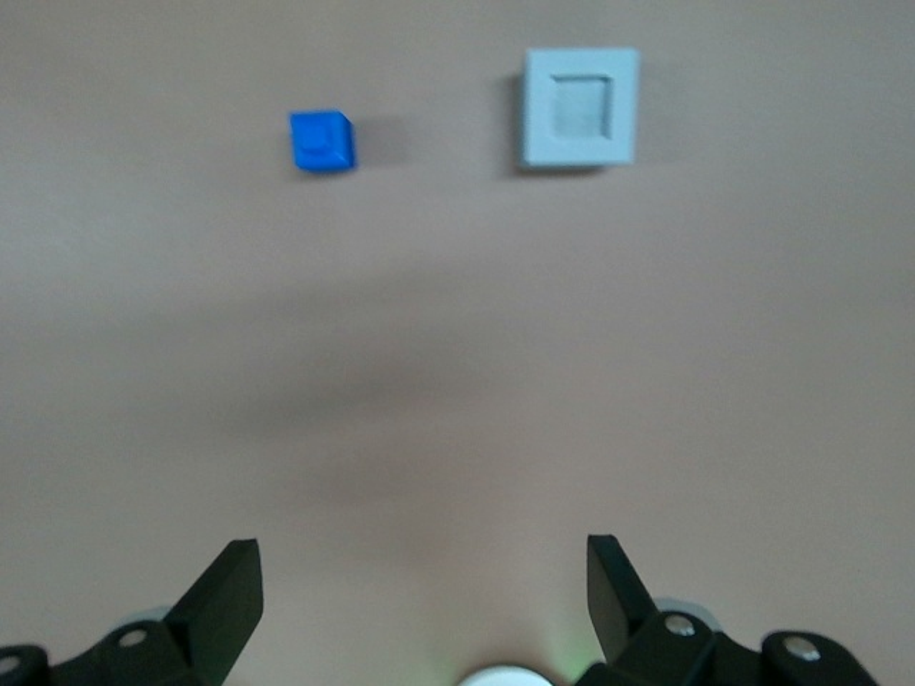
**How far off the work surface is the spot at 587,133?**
6.5cm.

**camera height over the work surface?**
56.8cm.

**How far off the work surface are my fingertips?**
43.1cm.

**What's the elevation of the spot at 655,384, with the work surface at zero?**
0.0cm.

